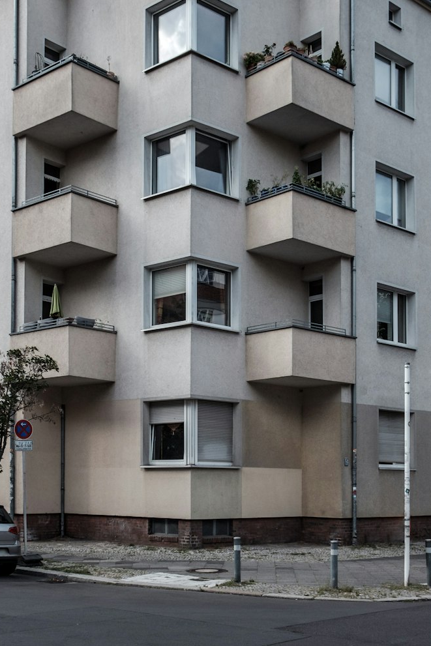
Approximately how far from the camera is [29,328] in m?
23.9

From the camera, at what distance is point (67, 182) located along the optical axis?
25.7 meters

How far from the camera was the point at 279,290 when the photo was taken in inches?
956

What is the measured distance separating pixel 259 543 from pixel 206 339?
16.9ft

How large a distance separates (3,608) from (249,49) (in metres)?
16.3

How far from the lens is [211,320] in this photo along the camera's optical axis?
22641 mm

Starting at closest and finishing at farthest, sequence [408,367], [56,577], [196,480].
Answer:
1. [408,367]
2. [56,577]
3. [196,480]

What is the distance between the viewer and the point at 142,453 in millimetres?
22559

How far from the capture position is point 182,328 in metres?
22.0

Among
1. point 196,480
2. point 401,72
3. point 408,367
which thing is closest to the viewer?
point 408,367

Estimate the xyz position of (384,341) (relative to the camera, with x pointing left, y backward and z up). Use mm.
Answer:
(-4389, -25002, -475)

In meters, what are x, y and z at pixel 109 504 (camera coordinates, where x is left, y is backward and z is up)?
(2.59, -23.31, -4.41)

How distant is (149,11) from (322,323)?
9.01 m

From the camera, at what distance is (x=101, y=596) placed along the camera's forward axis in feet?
46.6

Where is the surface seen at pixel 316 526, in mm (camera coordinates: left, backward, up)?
(-2496, -23745, -5027)

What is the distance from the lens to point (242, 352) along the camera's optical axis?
23.1m

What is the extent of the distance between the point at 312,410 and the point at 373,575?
7650 mm

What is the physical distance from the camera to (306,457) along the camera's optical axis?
24.2m

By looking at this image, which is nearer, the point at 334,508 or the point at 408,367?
the point at 408,367

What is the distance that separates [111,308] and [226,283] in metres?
2.99

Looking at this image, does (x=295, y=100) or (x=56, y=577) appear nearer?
(x=56, y=577)

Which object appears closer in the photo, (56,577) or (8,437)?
(56,577)

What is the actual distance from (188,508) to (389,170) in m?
10.9
